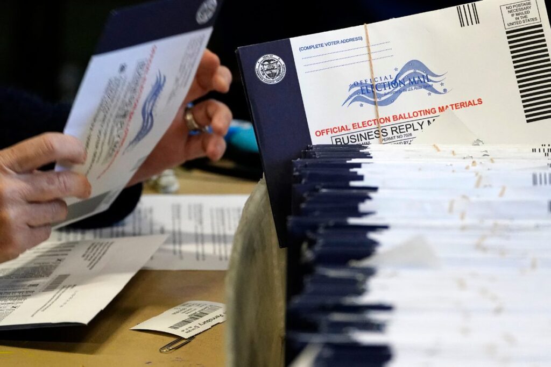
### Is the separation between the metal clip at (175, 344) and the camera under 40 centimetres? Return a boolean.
false

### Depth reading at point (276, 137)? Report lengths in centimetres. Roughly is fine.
59

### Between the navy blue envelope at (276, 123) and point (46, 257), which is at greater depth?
point (46, 257)

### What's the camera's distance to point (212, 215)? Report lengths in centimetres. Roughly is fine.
88

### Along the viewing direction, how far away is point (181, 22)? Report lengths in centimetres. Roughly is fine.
70

